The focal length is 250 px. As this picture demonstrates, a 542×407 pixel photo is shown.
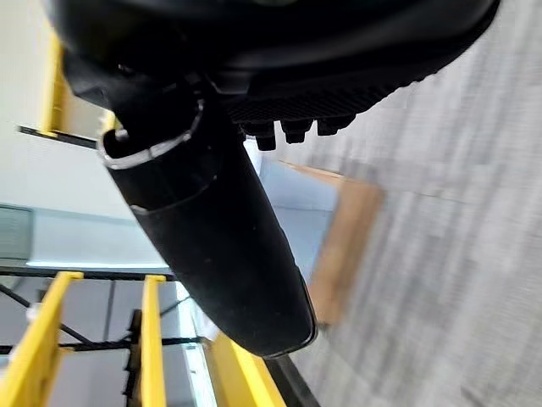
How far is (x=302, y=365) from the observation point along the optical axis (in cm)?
109.3

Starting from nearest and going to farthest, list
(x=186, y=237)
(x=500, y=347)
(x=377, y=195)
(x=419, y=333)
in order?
1. (x=186, y=237)
2. (x=500, y=347)
3. (x=419, y=333)
4. (x=377, y=195)

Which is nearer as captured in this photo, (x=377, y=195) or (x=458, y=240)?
(x=458, y=240)

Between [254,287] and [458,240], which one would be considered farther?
[458,240]

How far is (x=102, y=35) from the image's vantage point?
43mm

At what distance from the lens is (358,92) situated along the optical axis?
0.061 meters

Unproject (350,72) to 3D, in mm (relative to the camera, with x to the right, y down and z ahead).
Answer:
(16, -28, 53)

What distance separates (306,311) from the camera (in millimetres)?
91

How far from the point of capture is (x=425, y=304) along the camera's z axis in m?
0.689

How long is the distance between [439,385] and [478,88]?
76.1 cm

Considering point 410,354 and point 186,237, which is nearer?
point 186,237

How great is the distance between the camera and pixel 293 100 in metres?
0.063

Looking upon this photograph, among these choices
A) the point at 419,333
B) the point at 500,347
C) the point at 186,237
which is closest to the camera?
the point at 186,237

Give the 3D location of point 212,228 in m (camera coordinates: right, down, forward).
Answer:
(-0.014, 0.004, 0.064)

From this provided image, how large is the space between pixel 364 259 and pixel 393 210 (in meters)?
0.185

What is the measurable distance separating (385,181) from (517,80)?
40.0 cm

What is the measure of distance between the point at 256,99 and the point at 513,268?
2.381 feet

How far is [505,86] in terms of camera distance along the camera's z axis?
0.616 m

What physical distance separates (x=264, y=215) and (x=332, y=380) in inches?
42.48

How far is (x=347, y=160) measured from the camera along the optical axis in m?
1.086

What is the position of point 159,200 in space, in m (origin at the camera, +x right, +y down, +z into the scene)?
(-0.025, -0.002, 0.059)

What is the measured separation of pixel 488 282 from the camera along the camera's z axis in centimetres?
57.8

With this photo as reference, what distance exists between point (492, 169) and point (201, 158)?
2.578 ft
